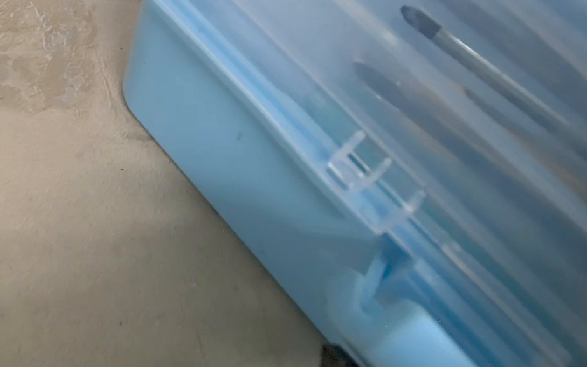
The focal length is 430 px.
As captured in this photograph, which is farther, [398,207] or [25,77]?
[25,77]

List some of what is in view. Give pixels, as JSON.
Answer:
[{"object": "screwdriver", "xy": [491, 75]}]

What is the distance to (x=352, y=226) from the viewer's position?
127 mm

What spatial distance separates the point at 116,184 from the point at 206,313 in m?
0.057

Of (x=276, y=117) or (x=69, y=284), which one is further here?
(x=69, y=284)

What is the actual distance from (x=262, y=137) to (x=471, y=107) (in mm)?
50

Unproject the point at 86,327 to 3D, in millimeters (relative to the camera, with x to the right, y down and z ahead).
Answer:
(-69, 46, 138)

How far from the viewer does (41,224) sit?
14.1cm

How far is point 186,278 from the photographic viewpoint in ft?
0.535

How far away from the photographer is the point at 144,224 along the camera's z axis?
16.2 cm

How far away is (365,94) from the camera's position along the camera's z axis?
119 millimetres

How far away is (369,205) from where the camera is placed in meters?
0.120

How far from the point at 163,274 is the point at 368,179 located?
0.084m

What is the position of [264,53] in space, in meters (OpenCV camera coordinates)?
(-0.008, -0.035, 0.123)

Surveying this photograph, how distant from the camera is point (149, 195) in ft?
0.549

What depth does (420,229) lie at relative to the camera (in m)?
0.121

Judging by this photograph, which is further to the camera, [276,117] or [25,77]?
[25,77]

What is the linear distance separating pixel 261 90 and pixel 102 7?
4.89 inches
